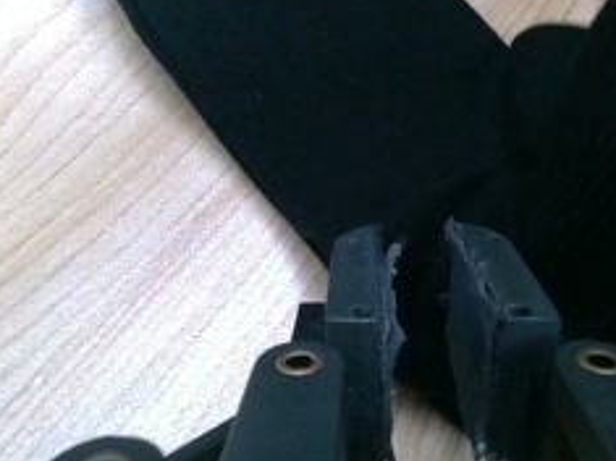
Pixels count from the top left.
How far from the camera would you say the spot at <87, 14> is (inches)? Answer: 6.3 in.
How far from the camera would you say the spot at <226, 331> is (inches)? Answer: 4.6 in.
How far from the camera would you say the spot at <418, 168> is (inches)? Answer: 5.4 in.
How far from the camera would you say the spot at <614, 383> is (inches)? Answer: 2.5 in.
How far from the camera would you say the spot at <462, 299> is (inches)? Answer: 3.5 in.
